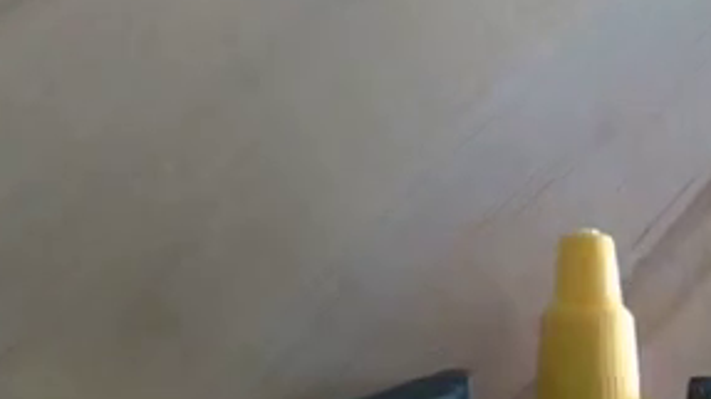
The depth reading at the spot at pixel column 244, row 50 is 10 centimeters.
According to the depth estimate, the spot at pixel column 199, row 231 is 10 centimeters from the camera.
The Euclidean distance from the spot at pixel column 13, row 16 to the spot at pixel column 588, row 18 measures 7 centimeters.
